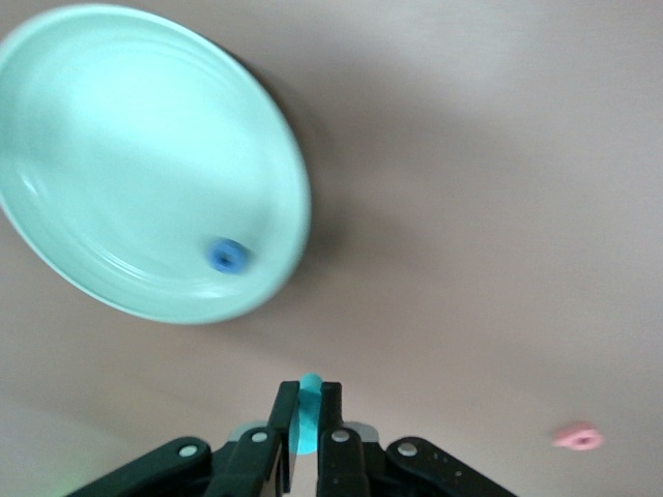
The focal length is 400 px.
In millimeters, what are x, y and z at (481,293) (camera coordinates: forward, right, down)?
(293, 107, 30)

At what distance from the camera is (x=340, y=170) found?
0.257 meters

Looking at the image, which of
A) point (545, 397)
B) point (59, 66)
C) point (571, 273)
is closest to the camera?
point (59, 66)

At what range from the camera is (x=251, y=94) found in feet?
0.729

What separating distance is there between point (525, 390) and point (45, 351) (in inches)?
16.60

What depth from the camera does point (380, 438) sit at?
14.90 inches

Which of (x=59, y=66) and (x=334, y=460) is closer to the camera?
(x=334, y=460)

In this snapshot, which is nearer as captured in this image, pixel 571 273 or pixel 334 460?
pixel 334 460

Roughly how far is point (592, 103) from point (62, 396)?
1.617 ft

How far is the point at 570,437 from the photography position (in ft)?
1.145

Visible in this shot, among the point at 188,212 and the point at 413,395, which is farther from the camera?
the point at 413,395

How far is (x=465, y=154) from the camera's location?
0.807 feet

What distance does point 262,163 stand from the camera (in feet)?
0.827

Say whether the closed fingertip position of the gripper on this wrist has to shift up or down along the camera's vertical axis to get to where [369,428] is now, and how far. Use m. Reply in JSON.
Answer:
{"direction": "down", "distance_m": 0.024}

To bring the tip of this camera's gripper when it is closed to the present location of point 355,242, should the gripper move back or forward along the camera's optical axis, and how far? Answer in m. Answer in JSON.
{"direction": "forward", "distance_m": 0.116}

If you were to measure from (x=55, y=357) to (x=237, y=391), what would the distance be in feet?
0.549

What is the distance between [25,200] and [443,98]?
0.903 feet

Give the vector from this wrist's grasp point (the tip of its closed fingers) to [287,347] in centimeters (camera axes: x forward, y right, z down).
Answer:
(16.8, -2.9, 1.6)

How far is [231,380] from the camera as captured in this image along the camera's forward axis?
0.357 m

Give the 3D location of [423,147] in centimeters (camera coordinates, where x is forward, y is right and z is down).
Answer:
(24.6, 5.4, -6.5)

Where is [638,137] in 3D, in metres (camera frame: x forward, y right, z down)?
(0.233, 0.178, -0.068)

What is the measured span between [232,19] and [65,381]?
35.3 cm

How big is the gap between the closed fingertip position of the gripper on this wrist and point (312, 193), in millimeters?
144

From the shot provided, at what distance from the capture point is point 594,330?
0.301m

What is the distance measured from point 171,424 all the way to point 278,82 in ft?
1.105

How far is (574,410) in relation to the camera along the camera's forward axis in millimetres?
342

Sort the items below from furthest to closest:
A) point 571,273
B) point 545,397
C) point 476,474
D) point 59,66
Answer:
point 545,397, point 571,273, point 59,66, point 476,474
